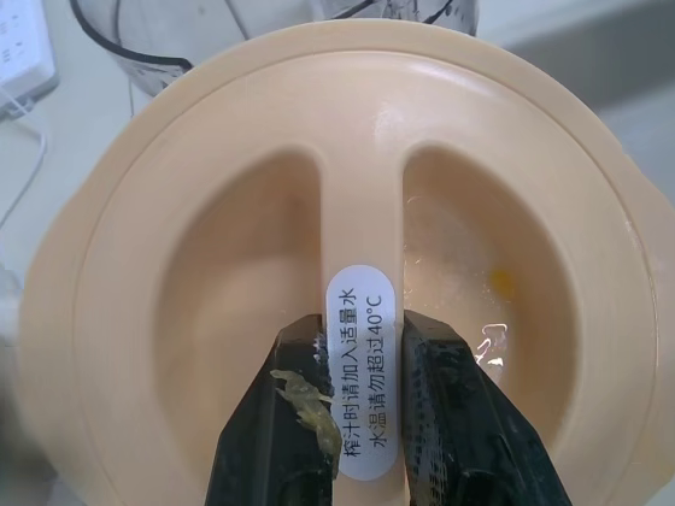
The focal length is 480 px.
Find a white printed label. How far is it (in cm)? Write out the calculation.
Pixel: (359, 294)
Edges: (359, 265), (366, 479)
Size in the image = sqrt((366 - 359)**2 + (479 - 265)**2) = 214 px
True size ~ 4.3 cm
Distance = focal length * true size / size in the image = 480 * 4.3 / 214 = 9.6 cm
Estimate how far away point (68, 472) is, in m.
0.10
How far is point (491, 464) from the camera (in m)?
0.06
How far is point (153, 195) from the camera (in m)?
0.10
